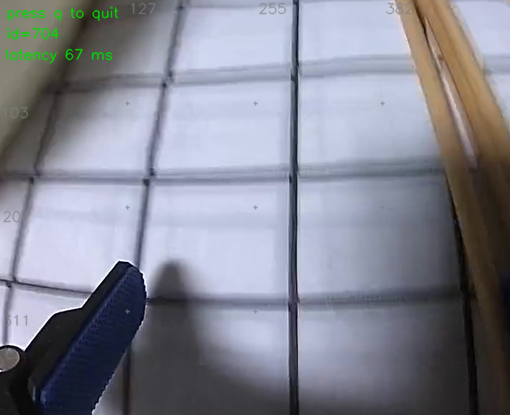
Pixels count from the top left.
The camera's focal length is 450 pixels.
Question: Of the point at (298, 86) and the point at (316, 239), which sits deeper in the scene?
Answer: The point at (298, 86)

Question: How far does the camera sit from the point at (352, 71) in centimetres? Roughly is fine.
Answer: Approx. 15 cm

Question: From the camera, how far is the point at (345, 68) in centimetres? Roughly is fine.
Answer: Approx. 15 cm

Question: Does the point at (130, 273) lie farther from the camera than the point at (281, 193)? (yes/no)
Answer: No

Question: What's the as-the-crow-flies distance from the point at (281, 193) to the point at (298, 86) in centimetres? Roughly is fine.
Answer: Approx. 4 cm

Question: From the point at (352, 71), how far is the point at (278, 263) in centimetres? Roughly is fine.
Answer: Approx. 7 cm

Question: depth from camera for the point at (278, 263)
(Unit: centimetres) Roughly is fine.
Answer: Approx. 13 cm

